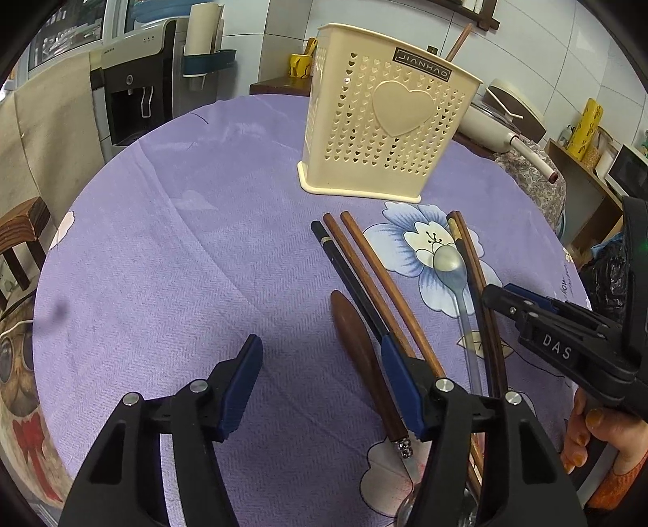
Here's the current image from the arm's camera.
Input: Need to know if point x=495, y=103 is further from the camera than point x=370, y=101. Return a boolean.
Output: True
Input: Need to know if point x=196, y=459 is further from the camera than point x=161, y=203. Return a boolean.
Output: False
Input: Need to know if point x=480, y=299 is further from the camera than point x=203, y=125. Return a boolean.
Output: False
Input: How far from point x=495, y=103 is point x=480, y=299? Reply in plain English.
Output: About 84.2 cm.
